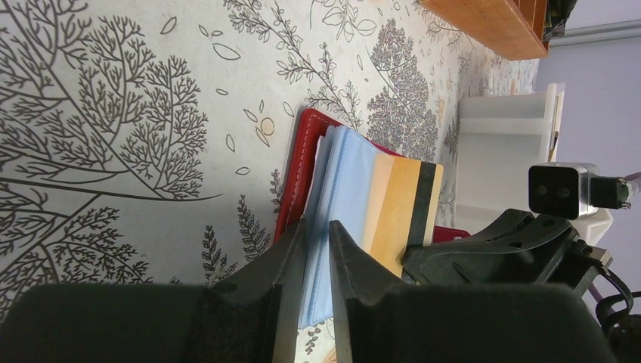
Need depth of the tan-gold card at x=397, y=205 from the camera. Along the camera's viewing axis, the tan-gold card at x=397, y=205 is 193 millimetres out.
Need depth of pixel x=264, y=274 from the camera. Along the camera's viewing axis, pixel x=264, y=274 is 84 millimetres out.
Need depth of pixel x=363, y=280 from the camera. Along the camera's viewing axis, pixel x=363, y=280 is 79 millimetres out.
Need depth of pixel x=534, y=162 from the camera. Along the camera's viewing axis, pixel x=534, y=162 is 286 millimetres out.
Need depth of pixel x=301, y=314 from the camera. Along the camera's viewing axis, pixel x=301, y=314 is 150 millimetres out.
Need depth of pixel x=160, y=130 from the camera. Along the camera's viewing axis, pixel x=160, y=130 is 100 millimetres out.
